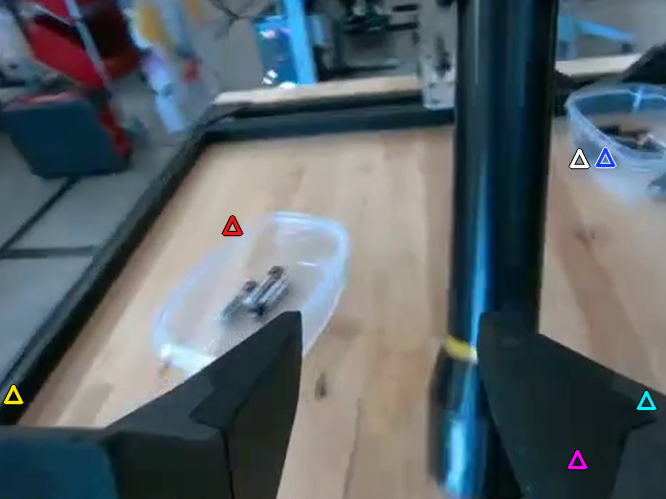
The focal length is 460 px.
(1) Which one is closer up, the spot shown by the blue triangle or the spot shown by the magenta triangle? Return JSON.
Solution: {"answer": "spot shown by the magenta triangle"}
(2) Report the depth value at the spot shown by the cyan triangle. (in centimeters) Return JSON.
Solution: {"answer_cm": 6.3}
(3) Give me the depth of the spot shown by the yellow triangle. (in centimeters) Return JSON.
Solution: {"answer_cm": 31.7}
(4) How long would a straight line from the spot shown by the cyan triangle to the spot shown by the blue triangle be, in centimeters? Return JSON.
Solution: {"answer_cm": 42.4}
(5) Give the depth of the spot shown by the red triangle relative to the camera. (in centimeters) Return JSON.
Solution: {"answer_cm": 48.1}
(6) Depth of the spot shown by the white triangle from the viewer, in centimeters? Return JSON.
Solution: {"answer_cm": 46.5}
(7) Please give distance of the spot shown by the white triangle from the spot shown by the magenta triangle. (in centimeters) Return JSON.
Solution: {"answer_cm": 47.1}
